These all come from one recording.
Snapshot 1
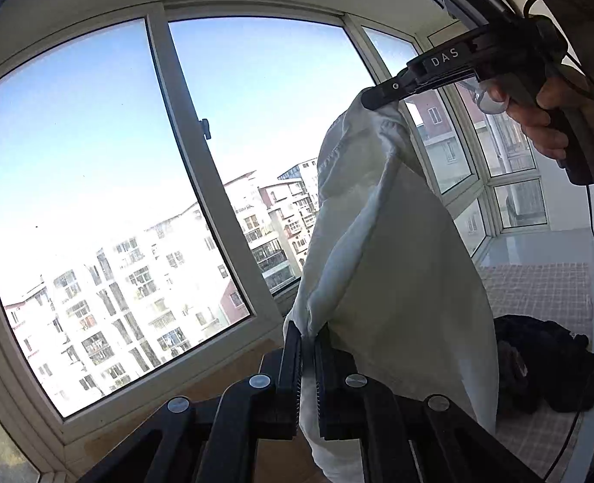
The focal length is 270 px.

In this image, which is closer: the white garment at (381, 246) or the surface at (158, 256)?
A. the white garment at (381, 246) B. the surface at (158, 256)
A
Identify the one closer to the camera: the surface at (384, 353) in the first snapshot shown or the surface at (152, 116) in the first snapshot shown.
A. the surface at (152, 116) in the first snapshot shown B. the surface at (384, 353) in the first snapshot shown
B
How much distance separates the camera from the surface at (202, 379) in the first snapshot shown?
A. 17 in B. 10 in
A
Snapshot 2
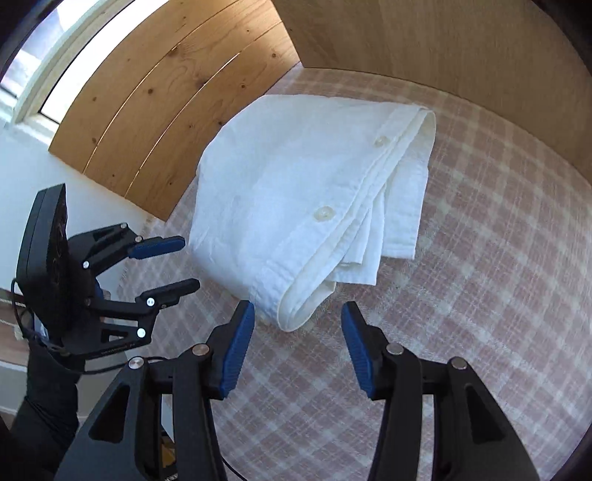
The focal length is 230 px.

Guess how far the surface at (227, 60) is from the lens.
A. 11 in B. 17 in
A
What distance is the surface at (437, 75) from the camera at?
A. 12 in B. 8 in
B
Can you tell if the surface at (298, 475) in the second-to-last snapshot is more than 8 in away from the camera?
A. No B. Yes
B
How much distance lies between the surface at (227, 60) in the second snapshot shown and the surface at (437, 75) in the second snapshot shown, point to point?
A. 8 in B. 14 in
B
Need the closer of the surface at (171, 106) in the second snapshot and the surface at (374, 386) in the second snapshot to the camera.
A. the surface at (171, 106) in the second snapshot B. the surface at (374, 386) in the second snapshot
B
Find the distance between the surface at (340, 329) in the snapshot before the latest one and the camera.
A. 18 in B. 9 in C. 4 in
C
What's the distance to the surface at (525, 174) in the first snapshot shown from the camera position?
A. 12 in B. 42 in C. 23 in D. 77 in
B
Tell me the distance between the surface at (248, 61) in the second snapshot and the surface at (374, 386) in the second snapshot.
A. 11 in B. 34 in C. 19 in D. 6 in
C
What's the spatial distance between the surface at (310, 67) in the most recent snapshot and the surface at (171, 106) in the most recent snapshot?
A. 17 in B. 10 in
B
